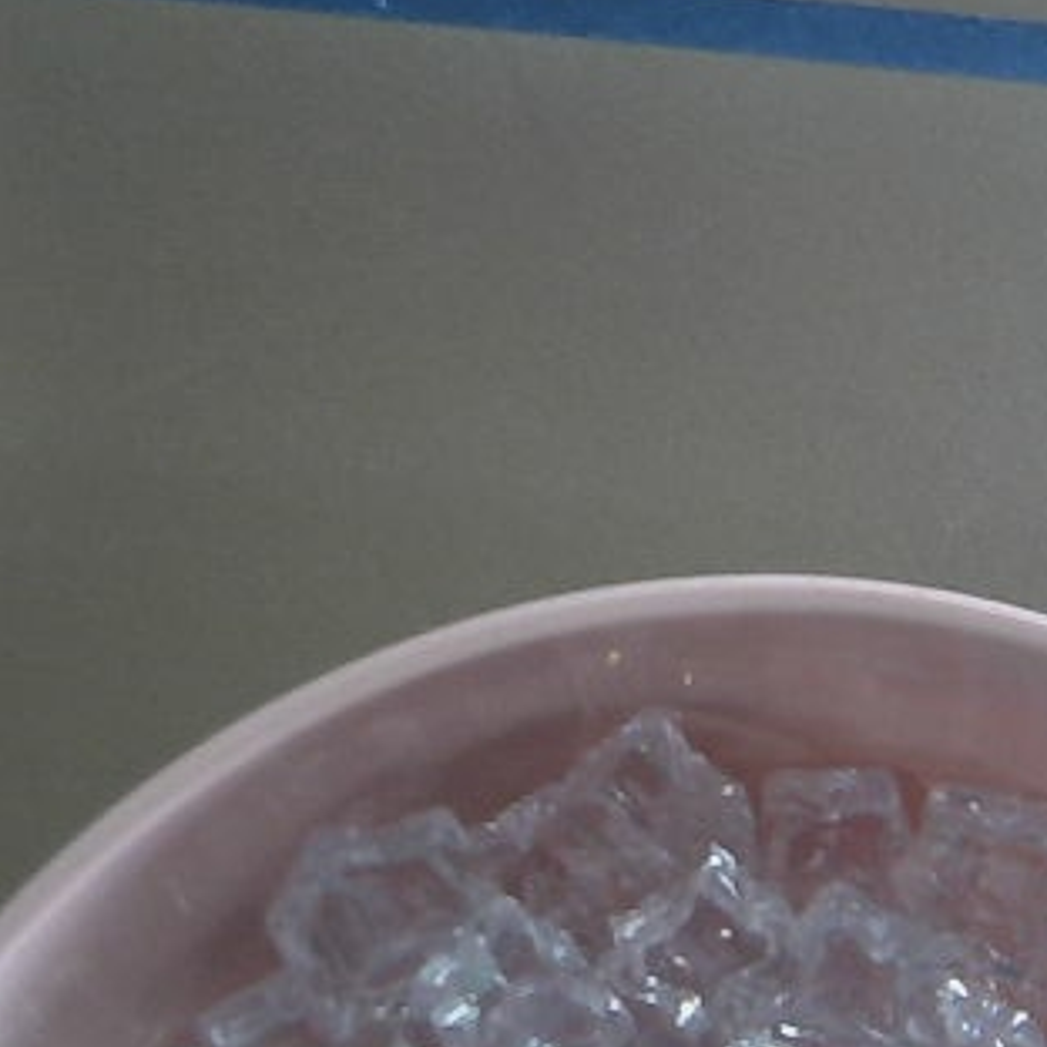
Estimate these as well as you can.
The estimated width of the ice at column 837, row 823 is 0.8 inches.
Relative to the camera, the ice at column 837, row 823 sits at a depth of 8.4 inches.
